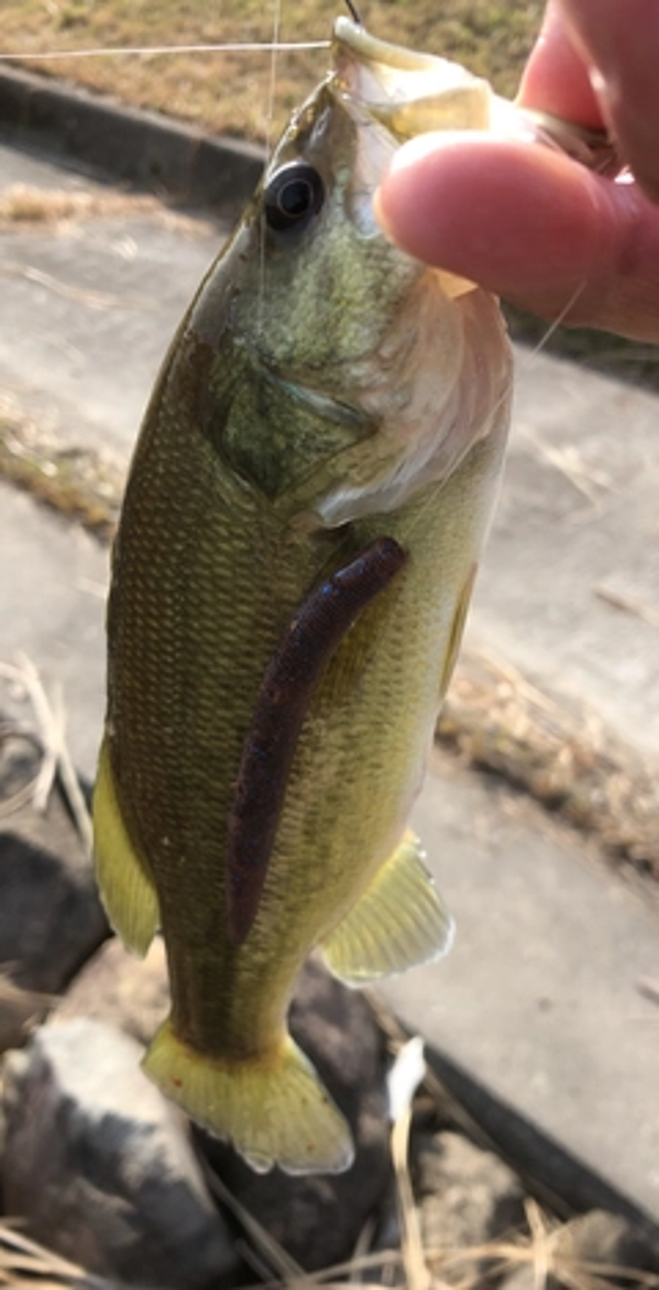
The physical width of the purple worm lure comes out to 0.009 m.
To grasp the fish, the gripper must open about 0.069 m.
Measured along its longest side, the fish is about 0.225 m.
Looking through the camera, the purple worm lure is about 0.372 m away.
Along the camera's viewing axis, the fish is 0.374 m out.
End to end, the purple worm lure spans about 0.082 m.
